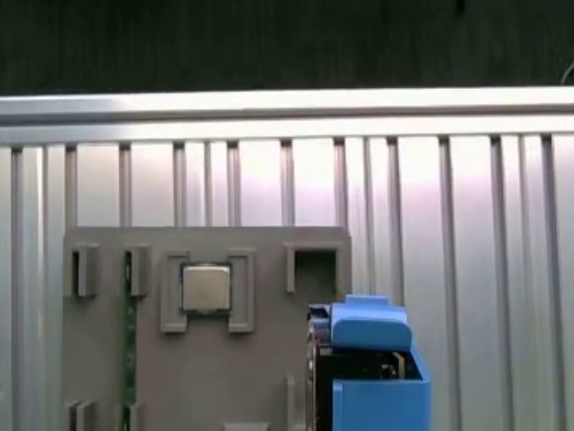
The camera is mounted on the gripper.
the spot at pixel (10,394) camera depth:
455 millimeters.
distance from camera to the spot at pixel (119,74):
1311 millimeters.
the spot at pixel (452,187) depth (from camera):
472 millimeters.
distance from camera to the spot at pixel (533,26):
1325 millimeters.
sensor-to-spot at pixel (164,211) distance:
467 millimeters.
